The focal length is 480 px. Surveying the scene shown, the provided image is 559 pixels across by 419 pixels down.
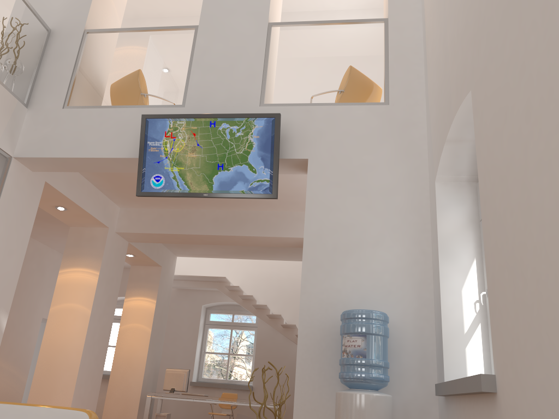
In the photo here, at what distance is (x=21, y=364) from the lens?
931 cm

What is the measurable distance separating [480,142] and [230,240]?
5.14 metres

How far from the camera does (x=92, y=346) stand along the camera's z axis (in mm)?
6825

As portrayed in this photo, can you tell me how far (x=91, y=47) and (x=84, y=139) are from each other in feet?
4.12

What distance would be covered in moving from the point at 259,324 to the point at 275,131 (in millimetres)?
6805

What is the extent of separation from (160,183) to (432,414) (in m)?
3.12

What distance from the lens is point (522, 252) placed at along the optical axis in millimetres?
1974

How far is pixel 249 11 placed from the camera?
5.47 metres

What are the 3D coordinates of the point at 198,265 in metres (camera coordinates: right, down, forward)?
(-1.87, 1.30, 11.23)

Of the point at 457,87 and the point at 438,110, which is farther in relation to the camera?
the point at 438,110

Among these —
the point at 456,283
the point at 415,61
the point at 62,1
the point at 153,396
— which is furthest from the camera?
the point at 153,396

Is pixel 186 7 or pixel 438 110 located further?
pixel 186 7

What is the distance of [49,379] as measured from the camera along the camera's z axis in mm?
6494

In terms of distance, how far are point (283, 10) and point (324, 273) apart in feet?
18.6

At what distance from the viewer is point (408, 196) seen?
173 inches

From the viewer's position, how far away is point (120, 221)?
24.5 ft

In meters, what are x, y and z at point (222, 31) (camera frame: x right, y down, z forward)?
(-0.63, -1.99, 5.42)

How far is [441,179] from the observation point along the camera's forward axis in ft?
13.4

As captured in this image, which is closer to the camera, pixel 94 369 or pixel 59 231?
pixel 94 369

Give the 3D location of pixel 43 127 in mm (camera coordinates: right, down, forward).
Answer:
(-2551, -890, 5243)

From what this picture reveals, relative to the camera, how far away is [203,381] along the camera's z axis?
10.6 m

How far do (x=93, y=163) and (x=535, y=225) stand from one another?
4.46 metres

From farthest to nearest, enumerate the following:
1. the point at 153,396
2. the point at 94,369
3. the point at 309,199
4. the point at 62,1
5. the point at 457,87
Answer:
1. the point at 153,396
2. the point at 94,369
3. the point at 62,1
4. the point at 309,199
5. the point at 457,87
